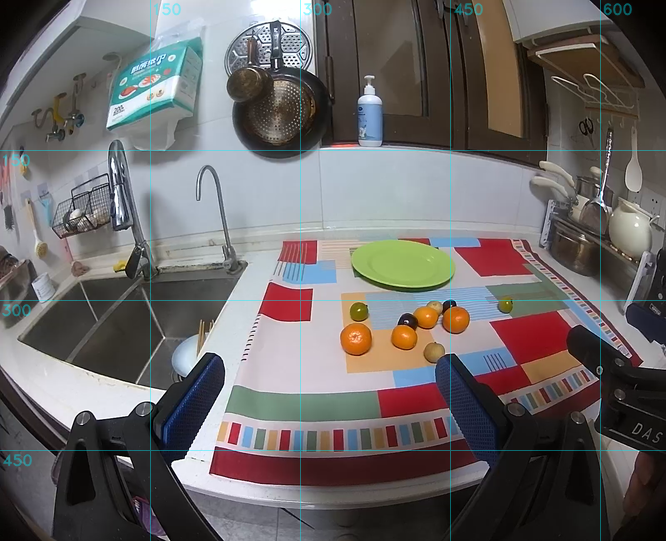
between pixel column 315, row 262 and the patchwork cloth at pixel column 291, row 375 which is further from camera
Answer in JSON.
{"result": "pixel column 315, row 262"}
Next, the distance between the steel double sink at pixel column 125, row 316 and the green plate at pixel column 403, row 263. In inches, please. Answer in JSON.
{"result_in": 27.7}
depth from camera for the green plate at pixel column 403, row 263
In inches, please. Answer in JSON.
{"result_in": 21.2}
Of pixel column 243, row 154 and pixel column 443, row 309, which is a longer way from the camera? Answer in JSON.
{"result": "pixel column 243, row 154"}
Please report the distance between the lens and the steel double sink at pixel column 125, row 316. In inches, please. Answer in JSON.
{"result_in": 19.9}
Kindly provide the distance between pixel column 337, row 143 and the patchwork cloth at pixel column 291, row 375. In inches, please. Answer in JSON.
{"result_in": 21.9}
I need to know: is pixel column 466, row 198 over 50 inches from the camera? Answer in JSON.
{"result": false}
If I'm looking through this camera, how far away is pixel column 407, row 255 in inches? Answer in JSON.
{"result_in": 22.3}
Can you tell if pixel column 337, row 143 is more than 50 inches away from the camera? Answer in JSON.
{"result": false}
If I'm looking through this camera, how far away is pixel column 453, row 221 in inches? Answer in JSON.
{"result_in": 24.8}
